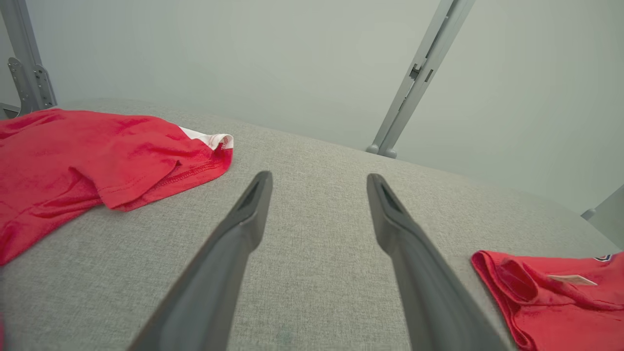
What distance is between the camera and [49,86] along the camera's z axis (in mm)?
622

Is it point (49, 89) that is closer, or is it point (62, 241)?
point (62, 241)

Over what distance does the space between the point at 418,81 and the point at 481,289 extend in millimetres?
557

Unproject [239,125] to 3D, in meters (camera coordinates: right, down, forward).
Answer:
(-0.116, -0.068, 0.387)

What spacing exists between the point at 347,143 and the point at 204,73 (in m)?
0.451

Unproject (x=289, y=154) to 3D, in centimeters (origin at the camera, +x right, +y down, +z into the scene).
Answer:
(-3.0, -1.7, 34.1)

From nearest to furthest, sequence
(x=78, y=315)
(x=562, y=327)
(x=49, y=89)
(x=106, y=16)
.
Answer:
(x=78, y=315)
(x=562, y=327)
(x=106, y=16)
(x=49, y=89)

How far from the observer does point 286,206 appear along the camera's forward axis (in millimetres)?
254

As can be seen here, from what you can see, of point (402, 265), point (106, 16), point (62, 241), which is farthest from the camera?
point (106, 16)

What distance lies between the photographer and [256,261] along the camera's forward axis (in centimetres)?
19.8

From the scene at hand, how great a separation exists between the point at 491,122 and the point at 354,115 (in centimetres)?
42.0

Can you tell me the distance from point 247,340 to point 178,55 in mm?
660

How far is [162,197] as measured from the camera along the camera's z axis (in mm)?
221

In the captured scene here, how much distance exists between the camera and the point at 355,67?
61.6 centimetres

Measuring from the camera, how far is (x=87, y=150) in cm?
21.8

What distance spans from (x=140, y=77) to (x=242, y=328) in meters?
0.709

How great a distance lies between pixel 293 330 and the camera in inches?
6.53

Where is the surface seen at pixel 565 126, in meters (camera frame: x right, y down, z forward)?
(0.806, -0.128, 0.704)

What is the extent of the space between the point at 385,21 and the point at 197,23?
1.466 ft

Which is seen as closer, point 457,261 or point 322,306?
point 322,306

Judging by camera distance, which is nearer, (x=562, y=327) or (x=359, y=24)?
(x=562, y=327)

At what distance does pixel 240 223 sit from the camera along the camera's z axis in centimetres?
7.5

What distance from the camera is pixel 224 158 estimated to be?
280 millimetres
